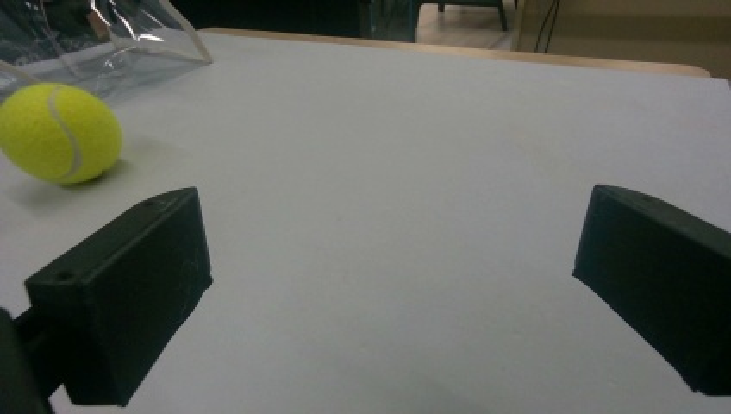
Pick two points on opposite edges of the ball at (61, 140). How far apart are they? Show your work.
Actual span ~ 6.5 cm
Opposite edges: (61, 83), (61, 183)
Span in the image = 183 - 83 = 100 px
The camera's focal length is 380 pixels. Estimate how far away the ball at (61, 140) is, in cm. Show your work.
Depth = focal length * actual span / span in the image = 380 * 6.5 / 100 = 24.7 cm
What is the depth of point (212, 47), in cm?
53.0
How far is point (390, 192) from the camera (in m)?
0.230
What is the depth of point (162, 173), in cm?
27.0
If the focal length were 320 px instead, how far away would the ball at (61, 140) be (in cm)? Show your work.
Depth = focal length * actual span / span in the image = 320 * 6.5 / 100 = 20.8 cm
